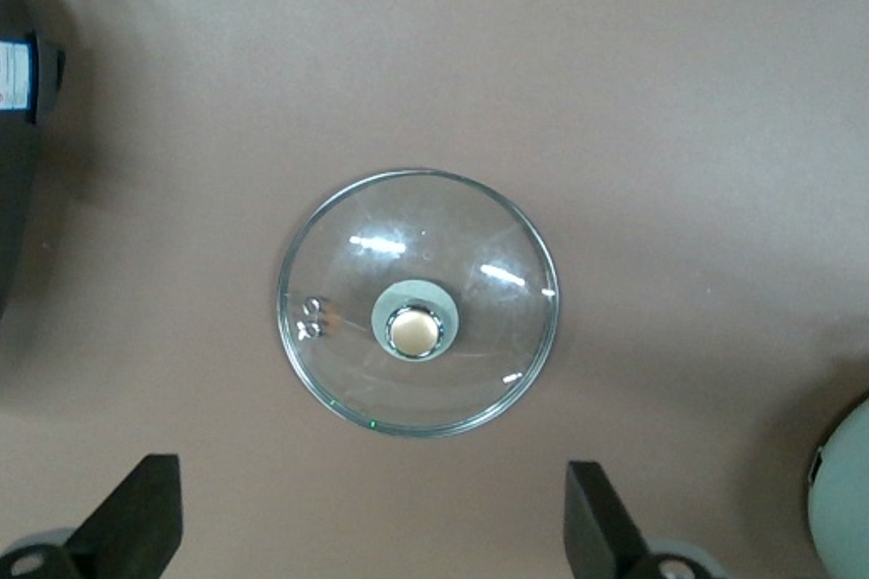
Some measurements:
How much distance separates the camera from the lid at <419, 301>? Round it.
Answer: Roughly 52 cm.
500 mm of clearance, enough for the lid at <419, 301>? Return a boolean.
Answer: true
